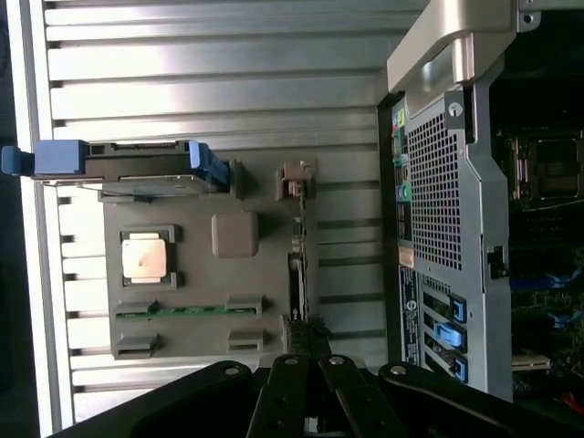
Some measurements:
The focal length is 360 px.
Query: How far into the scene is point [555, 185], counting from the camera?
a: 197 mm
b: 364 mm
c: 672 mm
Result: b
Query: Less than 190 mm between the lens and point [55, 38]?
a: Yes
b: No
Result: b
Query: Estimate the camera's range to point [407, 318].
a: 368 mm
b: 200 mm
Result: a
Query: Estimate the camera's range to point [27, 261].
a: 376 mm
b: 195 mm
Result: a
